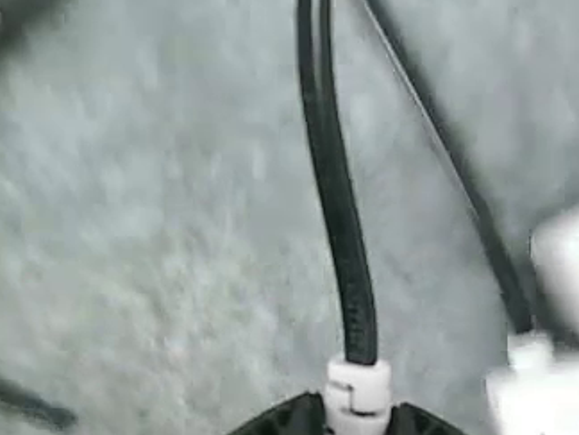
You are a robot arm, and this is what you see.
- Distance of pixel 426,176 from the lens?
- The camera is 20.8 centimeters from pixel 426,176.
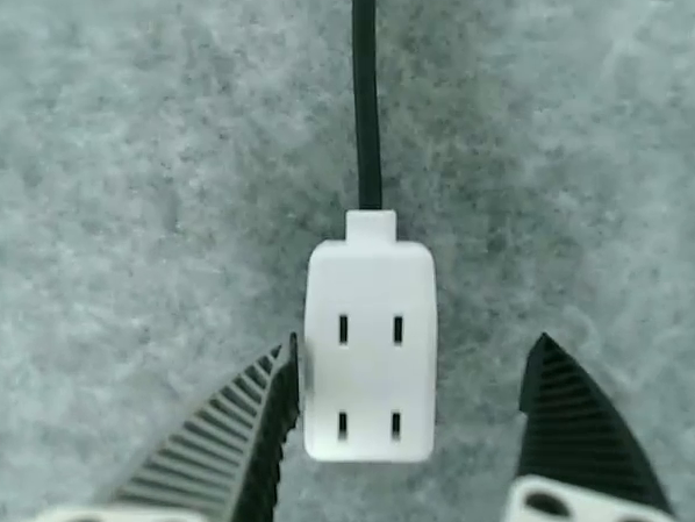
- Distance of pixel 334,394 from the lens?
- The camera is 11.1 centimeters from pixel 334,394.
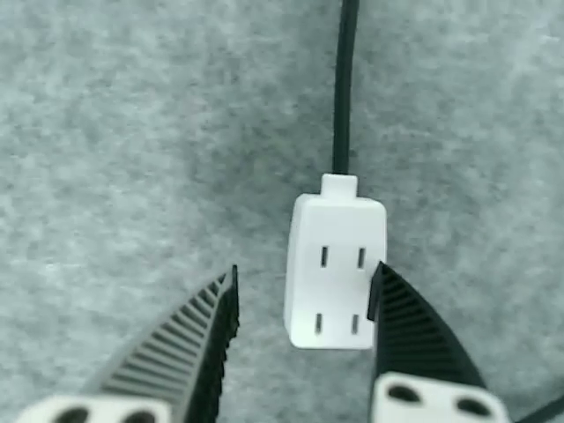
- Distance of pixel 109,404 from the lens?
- The camera is 7.2 centimeters from pixel 109,404.
